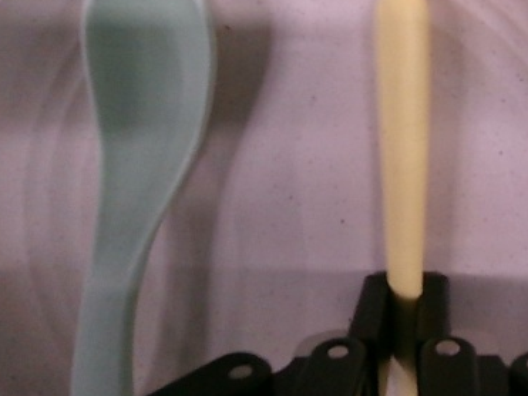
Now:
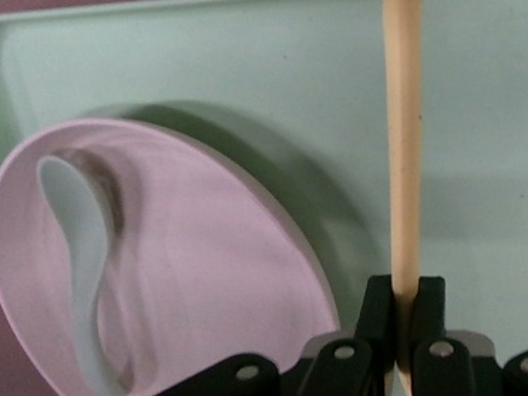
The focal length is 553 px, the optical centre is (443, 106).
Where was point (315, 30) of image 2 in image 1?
out of view
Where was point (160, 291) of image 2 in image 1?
[251, 247]
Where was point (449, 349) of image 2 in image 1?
on the gripper
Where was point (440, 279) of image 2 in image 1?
on the gripper
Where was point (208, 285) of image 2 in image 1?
[355, 234]
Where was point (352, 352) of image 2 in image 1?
on the gripper
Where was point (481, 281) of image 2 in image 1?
out of view
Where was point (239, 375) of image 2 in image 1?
on the gripper
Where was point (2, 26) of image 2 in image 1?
out of view
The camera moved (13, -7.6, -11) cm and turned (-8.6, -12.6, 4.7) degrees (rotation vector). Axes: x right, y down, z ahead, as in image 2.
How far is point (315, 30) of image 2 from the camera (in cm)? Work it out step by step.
In image 1: out of view, so can't triangulate
Depth by eye ≈ 22.1 cm
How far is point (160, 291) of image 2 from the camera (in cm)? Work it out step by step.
In image 1: (251, 247)
Lens distortion: small
Corrected for the turn = (251, 247) rotated by (8.6, 12.6, -4.7) degrees = (391, 166)
Parallax in x = 391 - 160 = 231 px
Pixels from centre = 391 - 443 = -52 px
Depth = (focal length · move right - pixels from centre · move ahead) / parallax = (553 · 13 - (-52) · (-11)) / 231 = (7189 - 572) / 231 = 6617 / 231 = 28.6 cm
